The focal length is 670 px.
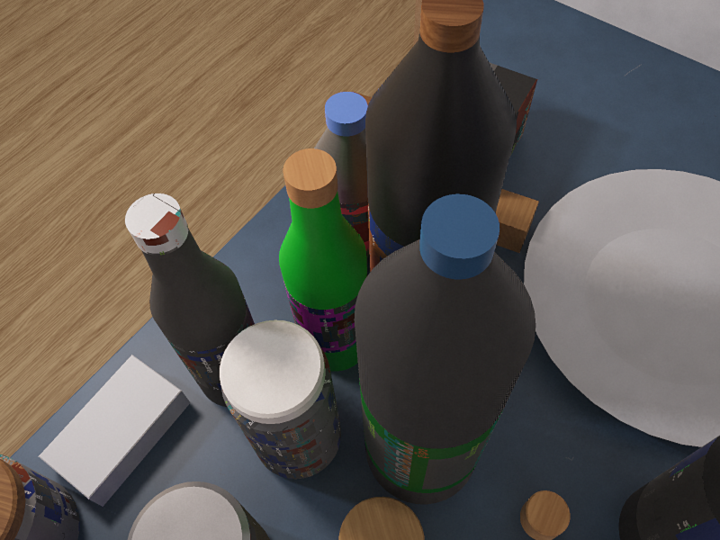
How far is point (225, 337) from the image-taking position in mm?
445

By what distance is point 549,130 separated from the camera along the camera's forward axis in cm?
68.5

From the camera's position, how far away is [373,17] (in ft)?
6.95

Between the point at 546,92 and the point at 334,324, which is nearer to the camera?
the point at 334,324

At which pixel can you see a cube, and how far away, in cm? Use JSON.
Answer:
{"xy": [514, 219], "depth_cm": 58.8}

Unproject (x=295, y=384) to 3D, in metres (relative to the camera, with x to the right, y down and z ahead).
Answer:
(-0.038, 0.068, 0.397)

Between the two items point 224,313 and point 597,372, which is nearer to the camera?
point 224,313

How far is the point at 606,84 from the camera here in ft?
2.35

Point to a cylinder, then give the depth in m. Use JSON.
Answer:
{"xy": [544, 516], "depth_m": 0.472}

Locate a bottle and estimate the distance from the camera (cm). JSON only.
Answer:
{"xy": [188, 291], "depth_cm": 40.4}

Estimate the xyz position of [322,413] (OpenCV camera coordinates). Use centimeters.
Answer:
(-2.4, 9.1, 42.3)

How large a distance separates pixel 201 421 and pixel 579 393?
30.9cm

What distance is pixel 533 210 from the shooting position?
592 mm

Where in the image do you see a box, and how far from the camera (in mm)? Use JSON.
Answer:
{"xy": [115, 430], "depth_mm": 509}

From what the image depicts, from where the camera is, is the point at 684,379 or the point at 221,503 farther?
the point at 684,379

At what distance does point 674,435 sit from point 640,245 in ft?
0.60

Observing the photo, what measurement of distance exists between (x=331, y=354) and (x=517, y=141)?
1.002 ft

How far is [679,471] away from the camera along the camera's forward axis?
1.316ft

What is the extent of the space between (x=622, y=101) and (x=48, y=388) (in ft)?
4.45

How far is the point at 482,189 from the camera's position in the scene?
1.268ft

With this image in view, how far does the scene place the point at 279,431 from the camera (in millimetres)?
404
